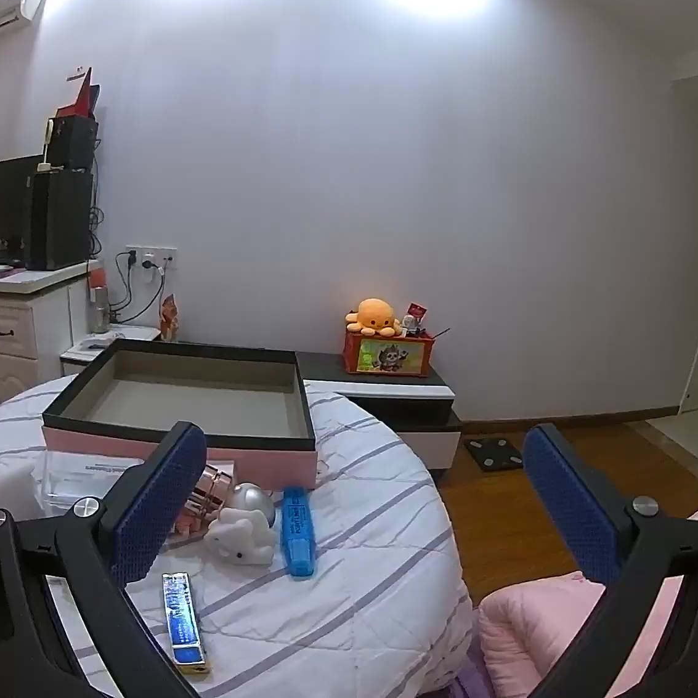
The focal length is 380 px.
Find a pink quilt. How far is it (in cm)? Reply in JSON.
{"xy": [528, 624], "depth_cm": 32.1}
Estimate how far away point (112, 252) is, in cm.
135.8
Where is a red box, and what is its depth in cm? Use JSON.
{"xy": [374, 354], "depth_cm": 143.8}
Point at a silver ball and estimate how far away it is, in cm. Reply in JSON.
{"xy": [247, 496], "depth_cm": 26.8}
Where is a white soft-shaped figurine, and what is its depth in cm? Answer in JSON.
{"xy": [240, 535], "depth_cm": 23.4}
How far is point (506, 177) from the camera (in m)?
1.571
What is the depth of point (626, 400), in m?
2.066
